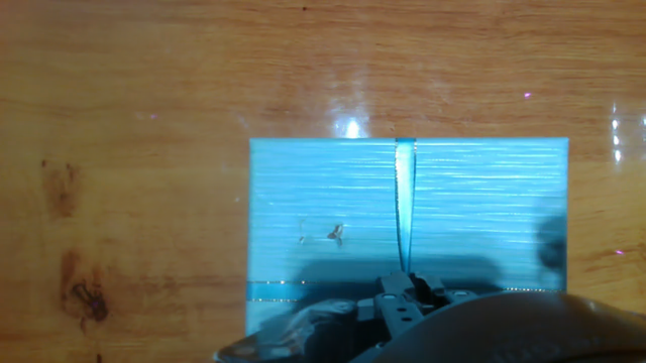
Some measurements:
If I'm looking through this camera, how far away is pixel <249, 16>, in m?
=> Seen from the camera, pixel <249, 16> lies at a depth of 0.356 m.
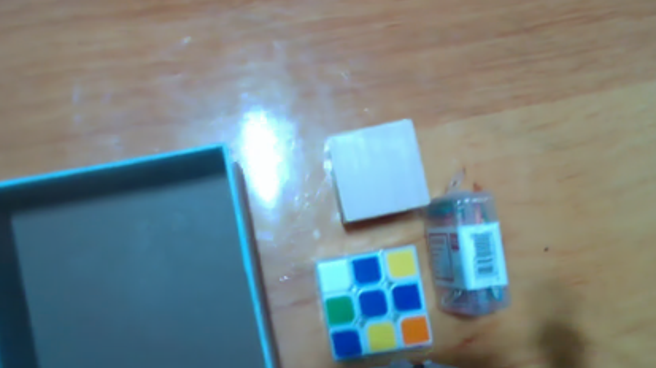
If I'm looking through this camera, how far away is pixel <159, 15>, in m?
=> Seen from the camera, pixel <159, 15> lies at a depth of 0.451 m.
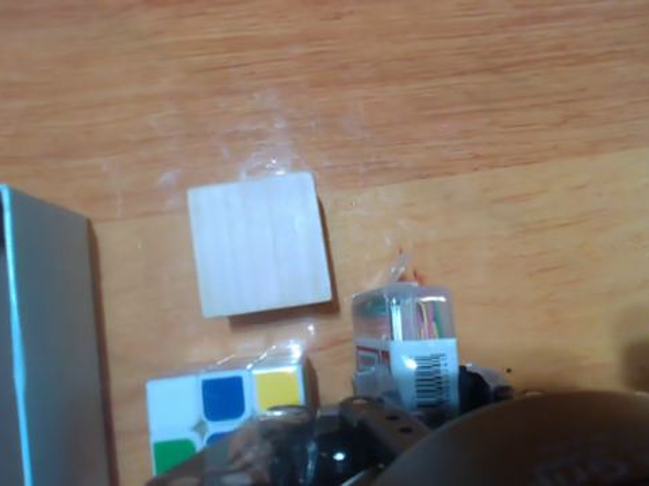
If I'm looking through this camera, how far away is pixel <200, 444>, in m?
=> Seen from the camera, pixel <200, 444> lies at a depth of 0.212 m.
